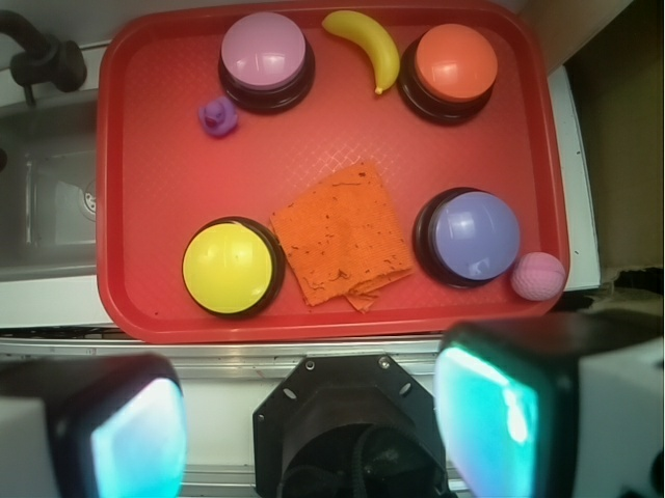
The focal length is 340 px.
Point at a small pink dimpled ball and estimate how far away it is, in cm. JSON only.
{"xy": [539, 276], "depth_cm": 26.5}
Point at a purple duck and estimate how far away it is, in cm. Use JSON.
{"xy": [216, 116], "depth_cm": 29.5}
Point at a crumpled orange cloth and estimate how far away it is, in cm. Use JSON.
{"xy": [343, 233], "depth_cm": 28.6}
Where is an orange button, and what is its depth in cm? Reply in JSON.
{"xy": [452, 64], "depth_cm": 27.6}
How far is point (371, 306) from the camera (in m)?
0.30
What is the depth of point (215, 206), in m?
0.30
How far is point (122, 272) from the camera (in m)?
0.29
